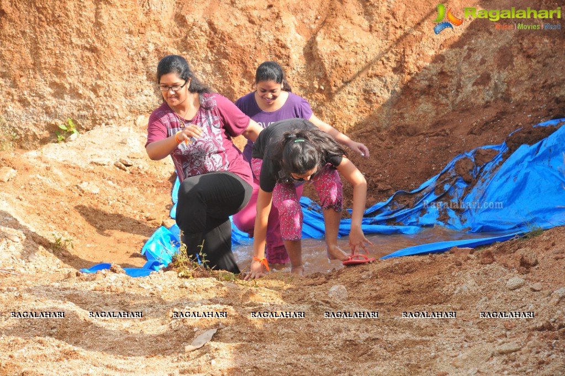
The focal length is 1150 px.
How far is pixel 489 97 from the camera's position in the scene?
1443cm

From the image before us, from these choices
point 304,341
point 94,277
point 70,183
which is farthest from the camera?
point 70,183

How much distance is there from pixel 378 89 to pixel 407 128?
79 centimetres

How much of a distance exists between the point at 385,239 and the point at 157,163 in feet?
15.8

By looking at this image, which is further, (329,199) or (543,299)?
(329,199)

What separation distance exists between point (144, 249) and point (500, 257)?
3946mm

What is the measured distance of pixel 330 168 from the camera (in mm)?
8070

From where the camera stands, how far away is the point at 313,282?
286 inches

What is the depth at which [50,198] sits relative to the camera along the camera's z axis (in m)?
11.2

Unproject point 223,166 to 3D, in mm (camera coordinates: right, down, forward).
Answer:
(-415, -151, 8156)

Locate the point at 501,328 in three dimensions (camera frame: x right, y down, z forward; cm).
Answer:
(102, 65, 535)

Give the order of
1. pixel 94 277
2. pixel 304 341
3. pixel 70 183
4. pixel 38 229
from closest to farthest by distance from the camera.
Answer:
pixel 304 341
pixel 94 277
pixel 38 229
pixel 70 183

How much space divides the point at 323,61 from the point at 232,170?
23.6 feet

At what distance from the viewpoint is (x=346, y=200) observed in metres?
12.7

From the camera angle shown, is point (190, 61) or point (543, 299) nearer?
point (543, 299)

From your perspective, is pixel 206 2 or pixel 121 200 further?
pixel 206 2

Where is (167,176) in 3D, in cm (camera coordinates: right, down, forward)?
(-145, -15, 1445)

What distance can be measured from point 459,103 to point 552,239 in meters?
7.95

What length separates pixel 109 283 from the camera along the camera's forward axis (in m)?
7.03

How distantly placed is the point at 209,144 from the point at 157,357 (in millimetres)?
2909

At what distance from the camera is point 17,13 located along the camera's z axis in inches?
605

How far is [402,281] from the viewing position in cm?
693

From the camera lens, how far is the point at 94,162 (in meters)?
13.9
